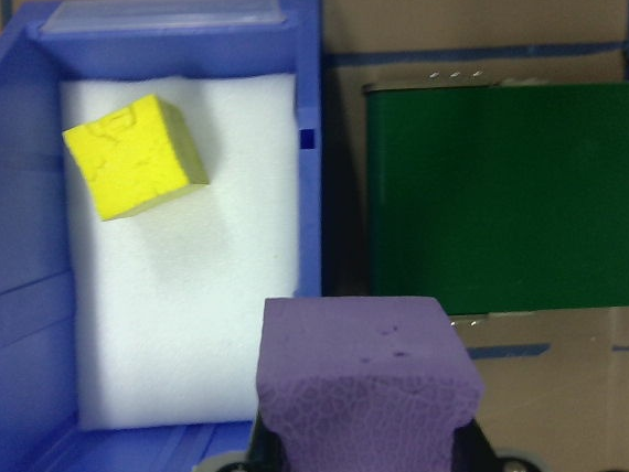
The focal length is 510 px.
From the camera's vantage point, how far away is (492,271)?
0.330m

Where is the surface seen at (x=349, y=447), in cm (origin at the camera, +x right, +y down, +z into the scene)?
(0.9, 5.4, 13.0)

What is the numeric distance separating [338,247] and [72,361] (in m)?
0.215

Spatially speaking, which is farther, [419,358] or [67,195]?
[67,195]

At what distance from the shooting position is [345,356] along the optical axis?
13.4 cm

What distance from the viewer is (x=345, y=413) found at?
127 mm

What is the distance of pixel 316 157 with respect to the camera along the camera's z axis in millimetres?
262

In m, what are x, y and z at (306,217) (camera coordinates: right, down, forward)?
(-0.004, -0.010, 0.273)

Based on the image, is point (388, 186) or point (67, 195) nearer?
point (388, 186)

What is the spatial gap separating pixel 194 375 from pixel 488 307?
0.216 meters

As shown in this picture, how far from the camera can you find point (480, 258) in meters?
0.329

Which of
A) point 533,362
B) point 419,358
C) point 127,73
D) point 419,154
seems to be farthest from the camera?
point 533,362

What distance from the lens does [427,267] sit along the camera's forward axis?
1.081ft

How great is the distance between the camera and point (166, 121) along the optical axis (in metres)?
0.314

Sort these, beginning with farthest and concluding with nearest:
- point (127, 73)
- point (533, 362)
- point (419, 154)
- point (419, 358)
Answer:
point (533, 362), point (127, 73), point (419, 154), point (419, 358)

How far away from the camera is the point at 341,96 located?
0.393 metres

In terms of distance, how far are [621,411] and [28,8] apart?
535 millimetres

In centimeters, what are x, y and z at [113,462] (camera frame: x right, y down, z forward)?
(-13.7, 15.4, 34.7)

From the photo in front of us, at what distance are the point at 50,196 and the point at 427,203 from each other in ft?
0.839

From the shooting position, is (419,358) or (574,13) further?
(574,13)

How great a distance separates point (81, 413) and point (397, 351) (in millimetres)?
329

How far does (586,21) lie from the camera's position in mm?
383

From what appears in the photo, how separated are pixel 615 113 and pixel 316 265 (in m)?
0.217
